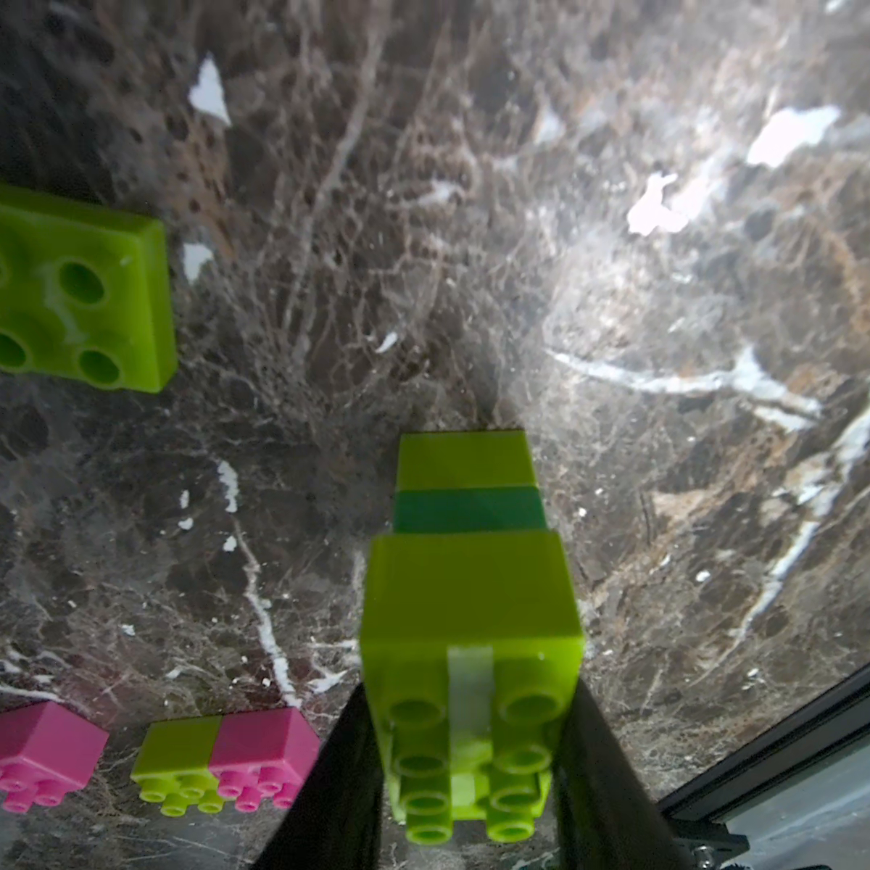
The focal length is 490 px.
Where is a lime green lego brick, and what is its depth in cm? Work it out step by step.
Position in the image: (443, 460)
Edges: (398, 462), (531, 459)
Span in the image = √((531 − 398)² + (462 − 459)²) = 133 px
Real span ≈ 3.1 cm
Distance = focal length × real span ÷ span in the image = 490 × 3.1 ÷ 133 = 11.4 cm
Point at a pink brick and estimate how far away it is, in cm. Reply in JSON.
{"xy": [37, 750], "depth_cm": 18.3}
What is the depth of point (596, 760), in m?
0.072
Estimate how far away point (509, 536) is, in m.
0.081
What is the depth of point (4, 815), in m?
0.261
